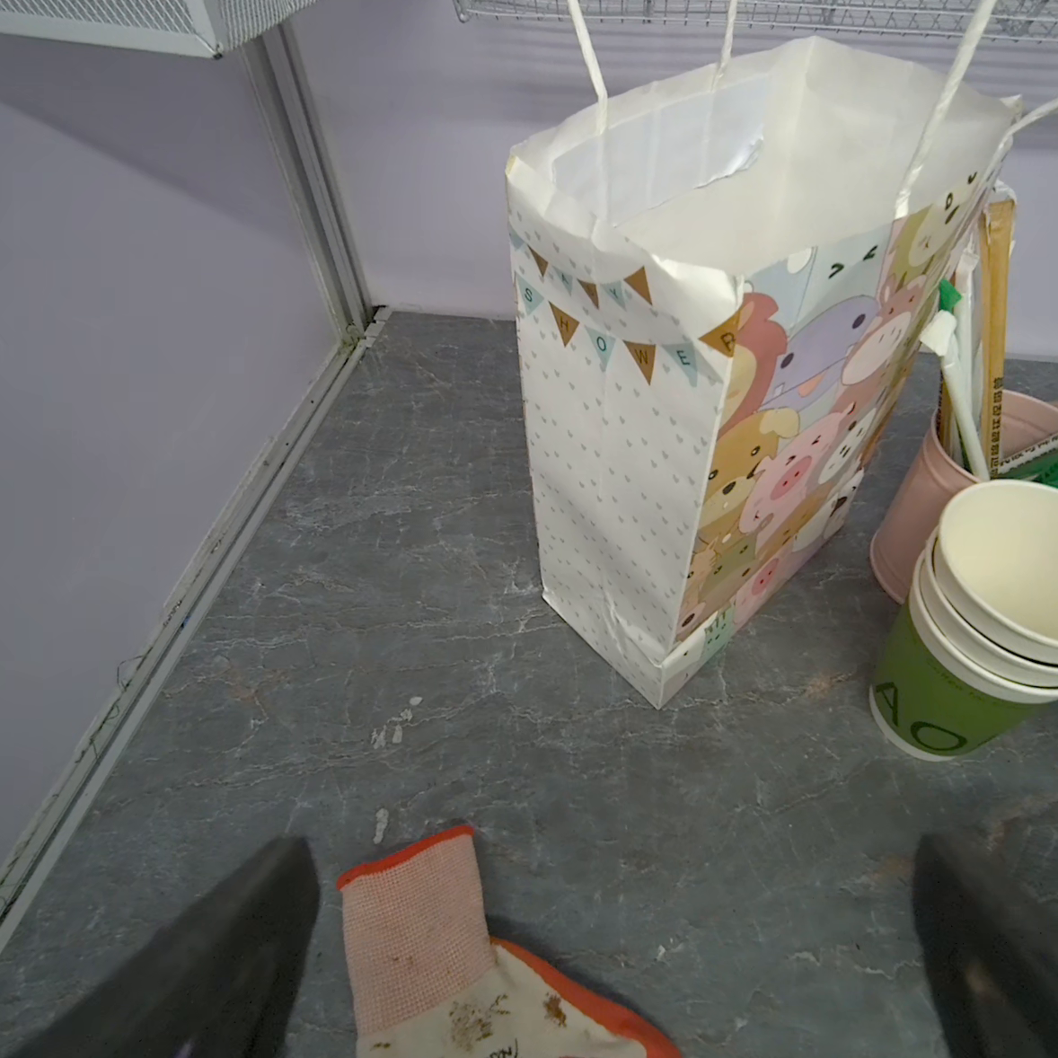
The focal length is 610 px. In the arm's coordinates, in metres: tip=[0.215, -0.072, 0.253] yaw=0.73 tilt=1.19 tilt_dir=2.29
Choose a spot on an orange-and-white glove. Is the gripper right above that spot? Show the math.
Orange-and-white glove: pixel (466, 1008)
Where the gripper would land: (584, 1017)
Gap right in the image ≈ -0.052 m
Gap up in the image ≈ 0.003 m
Image right, in the arm's axes = (cos(yaw), sin(yaw)) = (cos(0.73), sin(0.73)) = (0.745, 0.667)
Image up, in the arm's axes = (-sin(yaw), cos(yaw)) = (-0.667, 0.745)
Move = gap right × image right + gap up × image up = -0.052 × (0.745, 0.667) + 0.003 × (-0.667, 0.745) = (-0.041, -0.032) m
Goal = tip + move = (0.215, -0.072) + (-0.041, -0.032) = (0.174, -0.104) m
Distance to move = √((-0.041)² + (-0.032)²) = 0.052 m
Lined up (within 0.02 m)? 0.052 ≥ 0.02, so no
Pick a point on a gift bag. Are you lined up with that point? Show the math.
Gift bag: pixel (747, 211)
Where the gripper would land: (584, 1017)
Gap right in the image ≈ 0.091 m
Gap up in the image ≈ 0.346 m
Image right, in the arm's axes = (cos(yaw), sin(yaw)) = (cos(0.73), sin(0.73)) = (0.745, 0.667)
Image up, in the arm's axes = (-sin(yaw), cos(yaw)) = (-0.667, 0.745)
Move = gap right × image right + gap up × image up = 0.091 × (0.745, 0.667) + 0.346 × (-0.667, 0.745) = (-0.163, 0.318) m
Goal = tip + move = (0.215, -0.072) + (-0.163, 0.318) = (0.052, 0.246) m
Distance to move = √((-0.163)² + 0.318²) = 0.357 m
Lined up (within 0.02 m)? 0.357 ≥ 0.02, so no
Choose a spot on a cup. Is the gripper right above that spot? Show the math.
Cup: pixel (1047, 574)
Where the gripper would land: (584, 1017)
Gap right in the image ≈ 0.218 m
Gap up in the image ≈ 0.151 m
Image right, in the arm's axes = (cos(yaw), sin(yaw)) = (cos(0.73), sin(0.73)) = (0.745, 0.667)
Image up, in the arm's axes = (-sin(yaw), cos(yaw)) = (-0.667, 0.745)
Move = gap right × image right + gap up × image up = 0.218 × (0.745, 0.667) + 0.151 × (-0.667, 0.745) = (0.062, 0.258) m
Goal = tip + move = (0.215, -0.072) + (0.062, 0.258) = (0.277, 0.186) m
Distance to move = √(0.062² + 0.258²) = 0.265 m
Lined up (within 0.02 m)? 0.265 ≥ 0.02, so no
